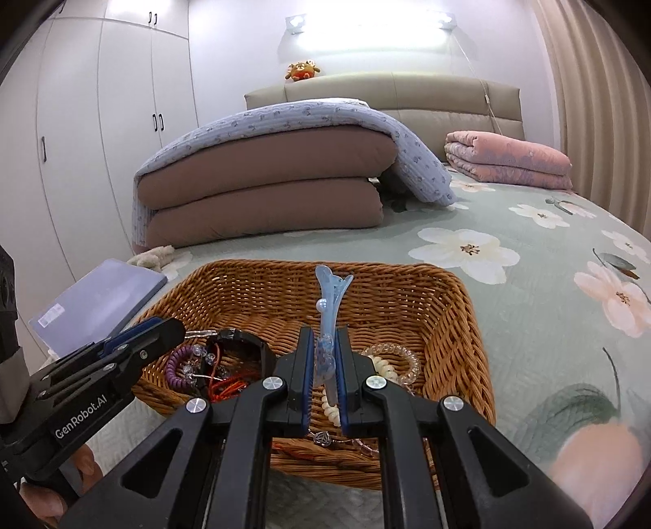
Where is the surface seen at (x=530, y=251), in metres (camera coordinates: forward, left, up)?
(0.332, -0.366, 0.035)

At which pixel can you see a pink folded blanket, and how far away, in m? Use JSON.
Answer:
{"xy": [509, 160], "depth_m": 0.778}

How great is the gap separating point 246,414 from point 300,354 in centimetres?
3.7

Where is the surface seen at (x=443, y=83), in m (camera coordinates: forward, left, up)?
(1.087, -0.735, 1.161)

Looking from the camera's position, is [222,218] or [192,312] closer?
[192,312]

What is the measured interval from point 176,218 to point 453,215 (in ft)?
2.16

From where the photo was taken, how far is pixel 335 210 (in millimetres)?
487

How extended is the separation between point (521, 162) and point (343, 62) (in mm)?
1285

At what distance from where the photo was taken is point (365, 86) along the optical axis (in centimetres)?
118.3

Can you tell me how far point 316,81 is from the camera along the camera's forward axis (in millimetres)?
1223

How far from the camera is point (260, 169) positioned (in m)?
0.47

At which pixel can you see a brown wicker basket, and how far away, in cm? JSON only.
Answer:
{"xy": [456, 321], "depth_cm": 16.1}

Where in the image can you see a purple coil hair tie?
(176, 366)

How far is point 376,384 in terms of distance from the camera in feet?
0.26

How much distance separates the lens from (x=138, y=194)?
0.50 m

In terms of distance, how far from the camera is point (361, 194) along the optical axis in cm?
48.4

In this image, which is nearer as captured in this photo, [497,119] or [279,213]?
[279,213]

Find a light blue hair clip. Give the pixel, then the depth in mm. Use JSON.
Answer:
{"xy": [328, 301], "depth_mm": 141}

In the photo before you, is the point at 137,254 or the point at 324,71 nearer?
the point at 137,254

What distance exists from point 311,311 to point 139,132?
1583 mm

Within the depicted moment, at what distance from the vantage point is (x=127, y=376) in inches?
3.38

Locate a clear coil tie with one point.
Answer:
[401, 352]
